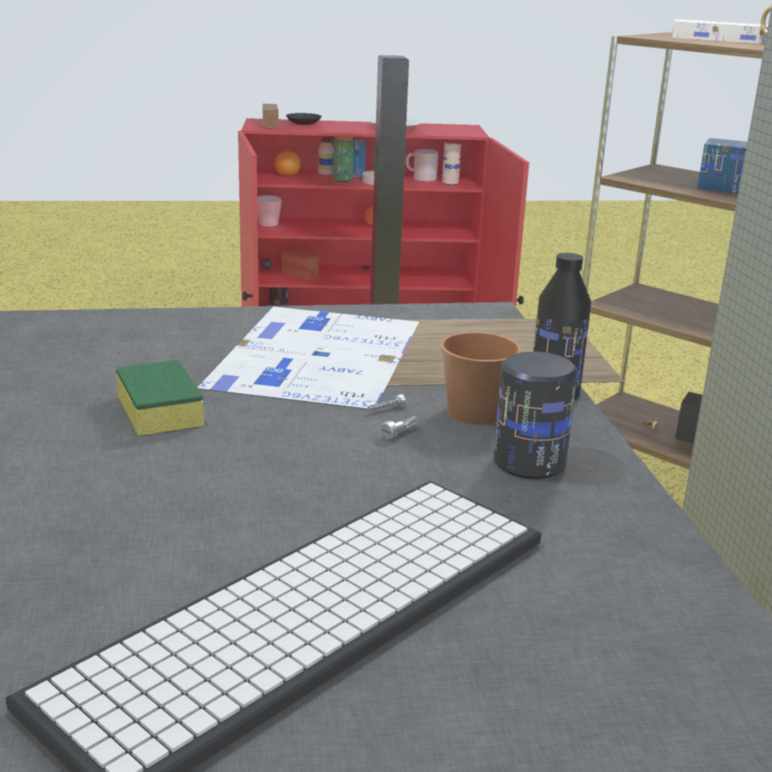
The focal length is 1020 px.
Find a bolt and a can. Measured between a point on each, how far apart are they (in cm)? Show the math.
Bolt: at (394, 428), depth ~ 107.0 cm
Can: at (534, 414), depth ~ 97.8 cm
Offset in the image plane ~ 13.5 cm
Depth offset = 107.0 - 97.8 = 9.2 cm
Total distance = sqrt(offset in the image plane**2 + depth offset**2) = sqrt(13.5**2 + 9.2**2) = 16.3 cm
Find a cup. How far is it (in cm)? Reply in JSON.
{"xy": [475, 376], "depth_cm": 108.7}
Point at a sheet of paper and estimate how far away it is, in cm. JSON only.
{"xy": [315, 357], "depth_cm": 127.7}
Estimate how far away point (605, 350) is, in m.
3.769
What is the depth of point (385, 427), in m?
1.073
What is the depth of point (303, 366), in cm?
125.1
